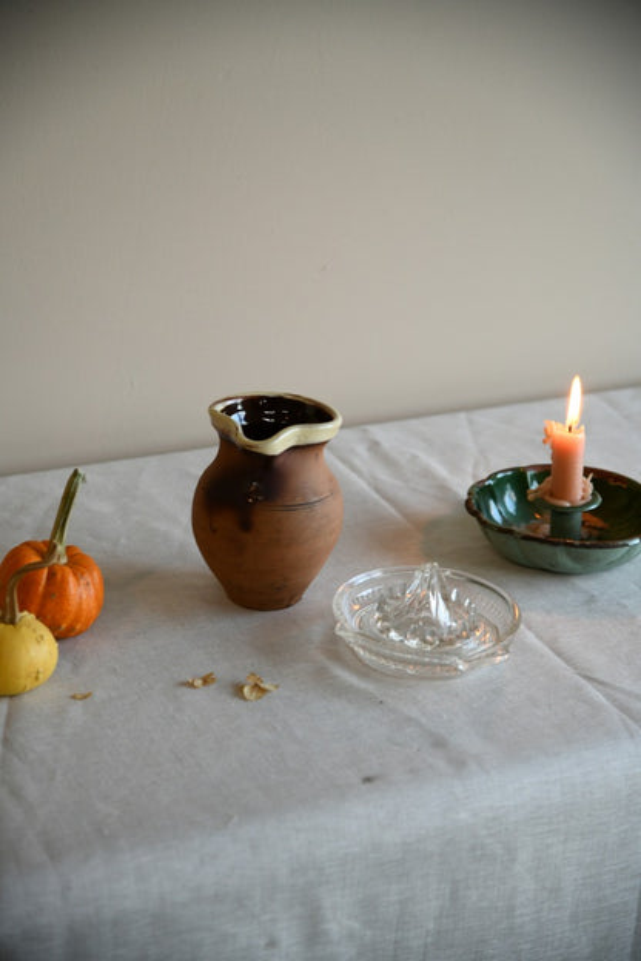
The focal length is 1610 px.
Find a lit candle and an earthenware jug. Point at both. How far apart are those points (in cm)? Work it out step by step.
Lit candle: pixel (567, 452), depth ≈ 135.0 cm
Earthenware jug: pixel (268, 498), depth ≈ 124.9 cm
Gap in the image plane ≈ 25.0 cm
Depth gap = 135.0 - 124.9 = 10.1 cm
Total distance = √(gap in the image plane² + depth gap²) = √(25.0² + 10.1²) = 27.0 cm
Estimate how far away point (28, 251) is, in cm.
164.2
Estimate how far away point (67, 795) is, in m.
1.097
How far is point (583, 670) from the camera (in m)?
1.234
